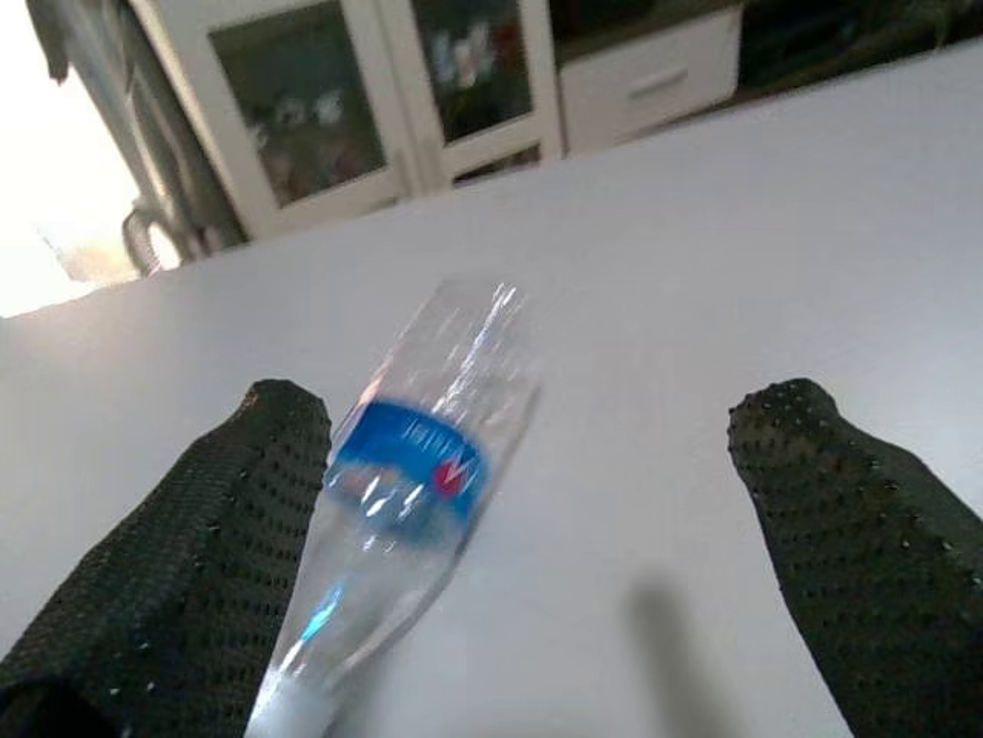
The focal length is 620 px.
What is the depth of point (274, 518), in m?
0.077
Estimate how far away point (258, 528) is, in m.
0.073
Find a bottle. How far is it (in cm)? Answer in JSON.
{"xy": [432, 431], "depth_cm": 20.1}
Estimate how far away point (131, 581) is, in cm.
5.8
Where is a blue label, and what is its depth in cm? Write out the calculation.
Pixel: (404, 462)
Edges: (345, 440), (477, 506)
Span in pixels = sqrt((477 - 345)^2 + (506 - 440)^2) = 148 px
Actual span ≈ 4.9 cm
Depth = focal length * actual span / span in pixels = 620 * 4.9 / 148 = 20.5 cm
